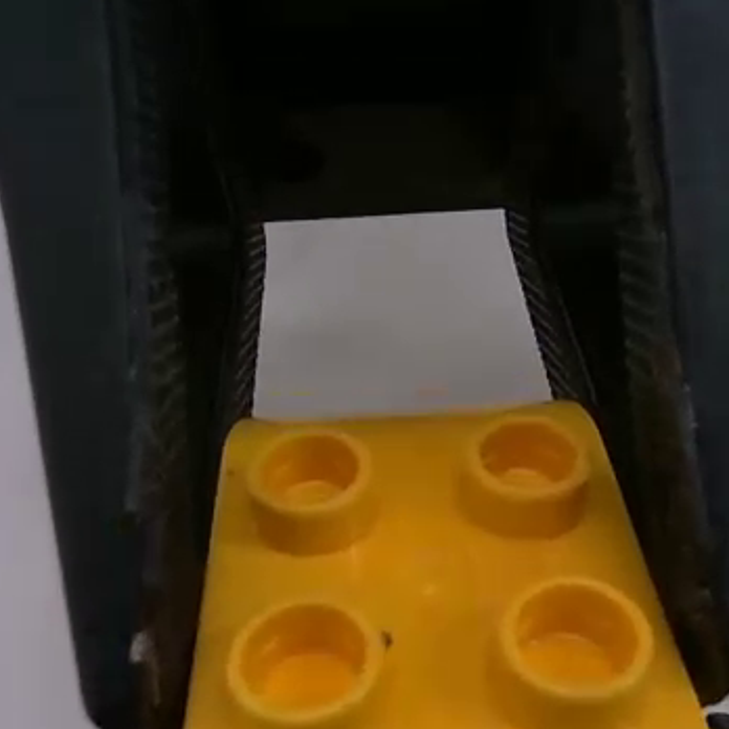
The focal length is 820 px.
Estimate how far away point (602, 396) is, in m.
0.077
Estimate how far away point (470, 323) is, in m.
0.179
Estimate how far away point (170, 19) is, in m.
0.066
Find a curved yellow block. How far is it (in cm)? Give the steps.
Position in the image: (415, 591)
Edges: (191, 683), (692, 683)
Apparent size = 692 - 191 = 501 px
True size ≈ 3.2 cm
Distance = focal length * true size / apparent size = 820 * 3.2 / 501 = 5.2 cm
